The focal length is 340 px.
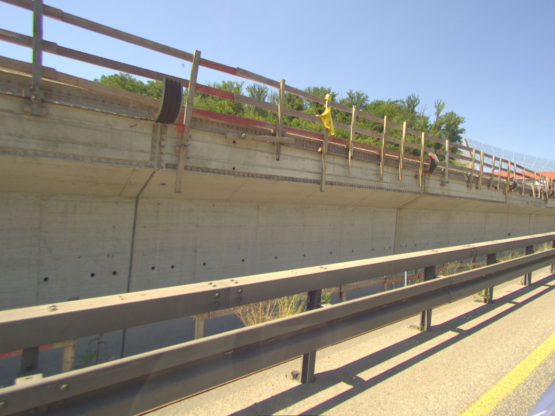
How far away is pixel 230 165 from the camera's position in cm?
759

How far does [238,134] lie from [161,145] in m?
1.60

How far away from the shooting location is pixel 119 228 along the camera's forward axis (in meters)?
7.21

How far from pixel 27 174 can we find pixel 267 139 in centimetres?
450

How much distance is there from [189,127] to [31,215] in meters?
3.15

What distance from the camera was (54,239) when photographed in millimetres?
6547

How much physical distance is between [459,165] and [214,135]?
11.7 meters

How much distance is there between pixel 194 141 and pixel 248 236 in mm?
3107

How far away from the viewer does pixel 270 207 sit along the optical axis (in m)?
9.62

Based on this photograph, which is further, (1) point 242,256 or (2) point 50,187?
(1) point 242,256

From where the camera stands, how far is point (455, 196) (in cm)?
1468

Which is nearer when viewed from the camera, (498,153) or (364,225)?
(364,225)

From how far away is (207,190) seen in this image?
8.00 metres

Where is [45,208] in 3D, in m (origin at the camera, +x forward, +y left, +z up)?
(6.44, 4.20, 0.00)

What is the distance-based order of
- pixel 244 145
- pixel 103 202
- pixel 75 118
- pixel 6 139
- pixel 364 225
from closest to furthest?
pixel 6 139 → pixel 75 118 → pixel 103 202 → pixel 244 145 → pixel 364 225

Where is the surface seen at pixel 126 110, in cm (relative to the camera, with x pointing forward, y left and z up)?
(625, 268, 167)

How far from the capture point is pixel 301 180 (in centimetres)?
889

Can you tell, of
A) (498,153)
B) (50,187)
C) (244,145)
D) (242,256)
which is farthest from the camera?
(498,153)

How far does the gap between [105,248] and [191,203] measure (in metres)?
1.98

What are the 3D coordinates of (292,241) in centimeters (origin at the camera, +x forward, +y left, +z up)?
(1019, -45, -95)

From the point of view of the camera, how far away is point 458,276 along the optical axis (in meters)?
17.5

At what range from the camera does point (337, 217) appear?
11.4 meters

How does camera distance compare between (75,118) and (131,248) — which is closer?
(75,118)
